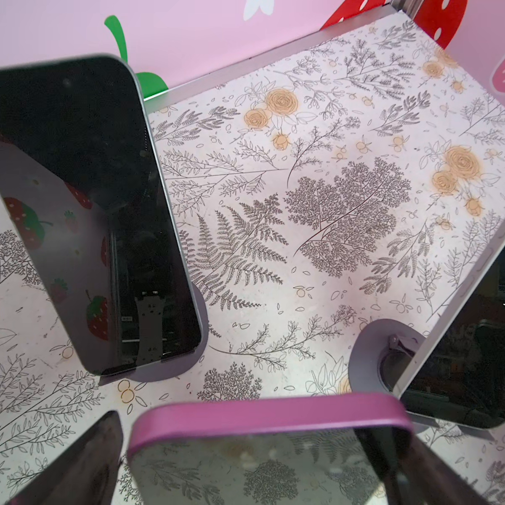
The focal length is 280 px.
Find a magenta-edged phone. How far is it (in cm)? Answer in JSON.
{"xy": [317, 449], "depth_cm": 6.9}
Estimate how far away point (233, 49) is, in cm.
36.0
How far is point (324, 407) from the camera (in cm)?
6.6
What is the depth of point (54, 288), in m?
0.146
